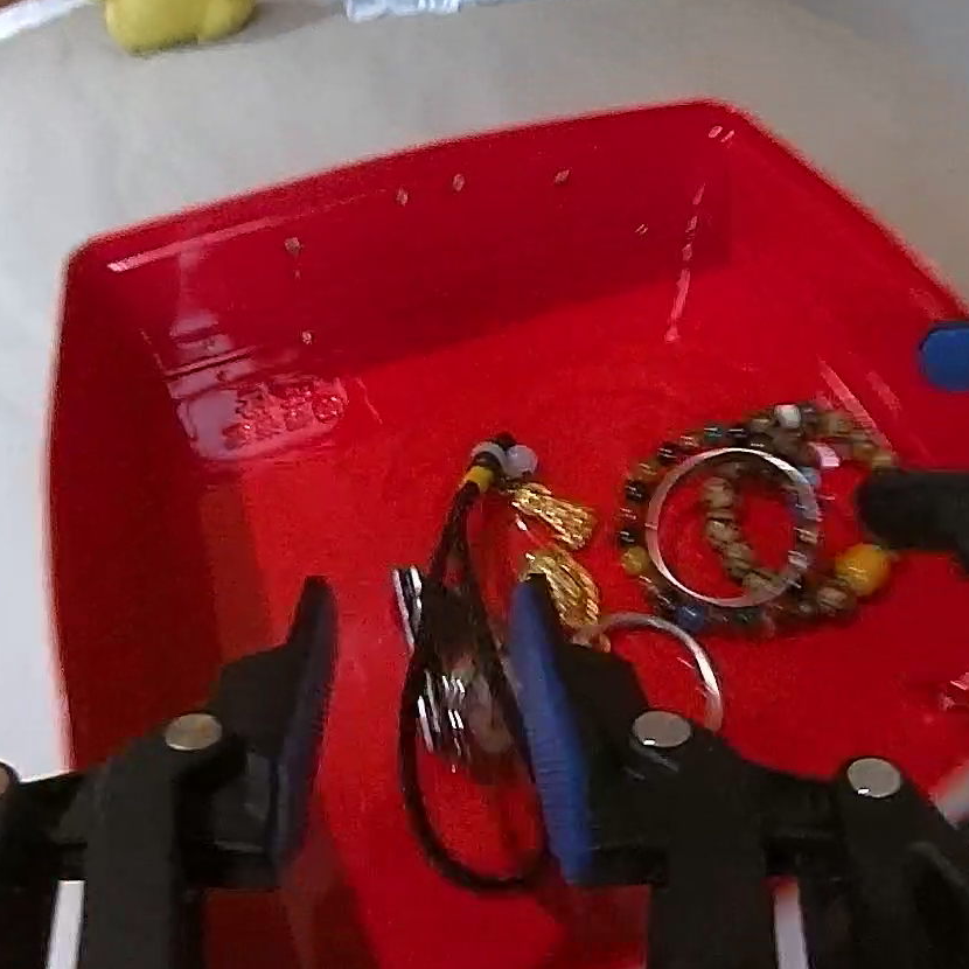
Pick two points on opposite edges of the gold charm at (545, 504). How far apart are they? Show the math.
Real size ≈ 2.7 cm
Edge pixels: (519, 484), (590, 538)
Apparent size = sqrt((590 - 519)^2 + (538 - 484)^2) = 89 px
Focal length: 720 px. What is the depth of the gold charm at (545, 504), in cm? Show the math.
Depth = focal length * real size / apparent size = 720 * 2.7 / 89 = 21.8 cm
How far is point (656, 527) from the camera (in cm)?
19.6
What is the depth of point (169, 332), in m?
0.241
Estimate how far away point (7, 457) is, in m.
0.238
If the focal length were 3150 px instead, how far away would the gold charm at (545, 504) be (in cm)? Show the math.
Depth = focal length * real size / apparent size = 3150 * 2.7 / 89 = 95.6 cm
